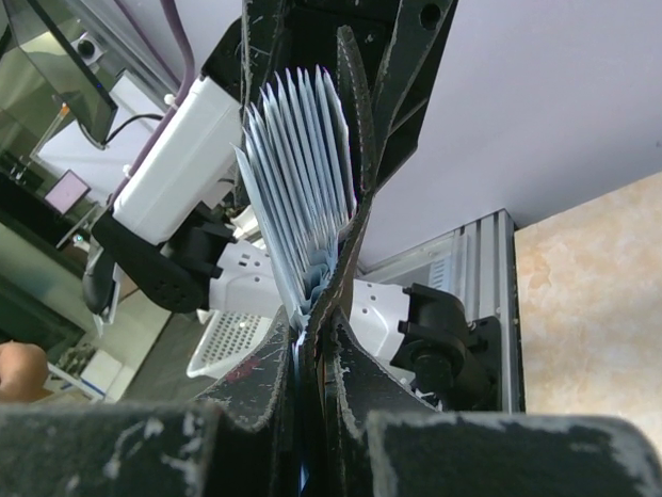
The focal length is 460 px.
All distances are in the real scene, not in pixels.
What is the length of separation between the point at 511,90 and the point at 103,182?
3369 mm

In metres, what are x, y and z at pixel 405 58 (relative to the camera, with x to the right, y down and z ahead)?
(0.027, -0.069, 0.166)

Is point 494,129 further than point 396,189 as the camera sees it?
No

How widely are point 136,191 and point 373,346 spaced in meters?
0.26

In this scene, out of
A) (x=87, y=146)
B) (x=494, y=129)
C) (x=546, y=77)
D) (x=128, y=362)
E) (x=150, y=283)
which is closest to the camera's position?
(x=150, y=283)

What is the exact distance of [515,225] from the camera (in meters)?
0.73

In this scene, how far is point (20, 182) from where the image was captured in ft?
13.56

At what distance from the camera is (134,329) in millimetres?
4264

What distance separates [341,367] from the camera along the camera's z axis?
0.304 ft

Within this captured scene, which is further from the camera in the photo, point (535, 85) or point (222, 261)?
point (535, 85)

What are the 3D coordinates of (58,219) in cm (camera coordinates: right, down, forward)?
(-253.4, -27.2, 423.4)

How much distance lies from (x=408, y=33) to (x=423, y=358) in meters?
0.34

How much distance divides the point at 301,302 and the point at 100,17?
0.70m

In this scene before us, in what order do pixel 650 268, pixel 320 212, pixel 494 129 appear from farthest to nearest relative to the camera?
pixel 494 129, pixel 650 268, pixel 320 212

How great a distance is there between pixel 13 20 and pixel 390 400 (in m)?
0.77

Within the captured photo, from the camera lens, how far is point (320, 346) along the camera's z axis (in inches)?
4.22

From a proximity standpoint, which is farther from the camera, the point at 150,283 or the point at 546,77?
the point at 546,77

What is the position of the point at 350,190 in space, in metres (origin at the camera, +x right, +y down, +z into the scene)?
(0.005, -0.015, 0.119)

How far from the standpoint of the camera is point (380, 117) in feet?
0.55

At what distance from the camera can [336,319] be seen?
0.390 ft

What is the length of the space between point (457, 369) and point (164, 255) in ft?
1.00

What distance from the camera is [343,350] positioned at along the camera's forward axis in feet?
0.34

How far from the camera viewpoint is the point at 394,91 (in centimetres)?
16.6
